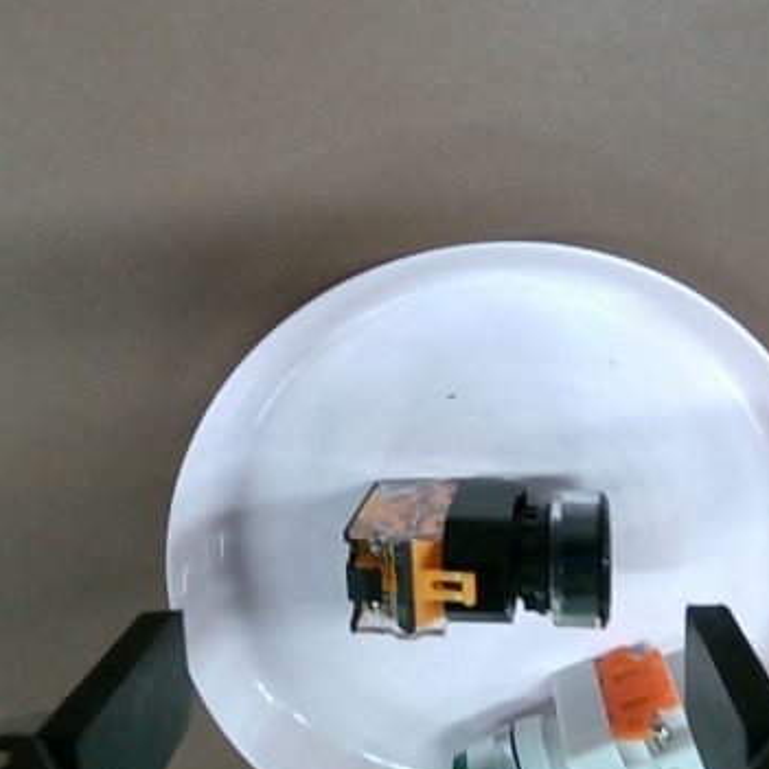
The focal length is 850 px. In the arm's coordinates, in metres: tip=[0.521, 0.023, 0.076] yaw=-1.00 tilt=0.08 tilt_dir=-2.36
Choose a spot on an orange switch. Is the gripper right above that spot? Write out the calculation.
Orange switch: at (476, 559)
Where the gripper would land: (443, 505)
Gap right in the image ≈ 0.008 m
Gap up in the image ≈ -0.010 m
Image right, in the arm's axes = (cos(yaw), sin(yaw)) = (cos(-1.00), sin(-1.00)) = (0.540, -0.841)
Image up, in the arm's axes = (-sin(yaw), cos(yaw)) = (0.841, 0.540)
Move = gap right · image right + gap up · image up = 0.008 · (0.540, -0.841) + (-0.010) · (0.841, 0.540) = (-0.004, -0.012) m
Target = tip + move = (0.521, 0.023) + (-0.004, -0.012) = (0.517, 0.011) m
Length of the move = √((-0.004)² + (-0.012)²) = 0.013 m
Lined up (within 0.02 m)? 0.013 < 0.02, so yes
